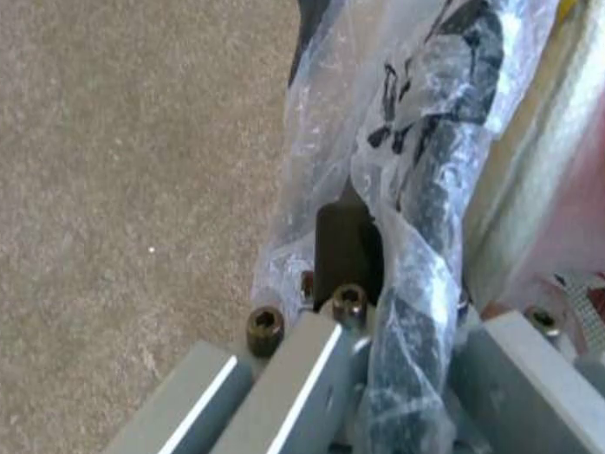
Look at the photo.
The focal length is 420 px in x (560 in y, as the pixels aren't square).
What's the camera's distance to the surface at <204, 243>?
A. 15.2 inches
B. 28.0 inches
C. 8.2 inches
A. 15.2 inches
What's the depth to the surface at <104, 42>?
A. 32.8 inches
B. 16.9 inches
B. 16.9 inches
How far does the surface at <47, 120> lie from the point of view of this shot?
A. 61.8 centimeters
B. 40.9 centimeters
B. 40.9 centimeters
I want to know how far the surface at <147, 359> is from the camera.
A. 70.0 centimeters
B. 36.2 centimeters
B. 36.2 centimeters
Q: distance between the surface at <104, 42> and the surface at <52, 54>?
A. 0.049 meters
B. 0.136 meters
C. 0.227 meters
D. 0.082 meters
A. 0.049 meters
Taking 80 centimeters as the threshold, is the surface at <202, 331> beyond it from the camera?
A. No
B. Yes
A. No
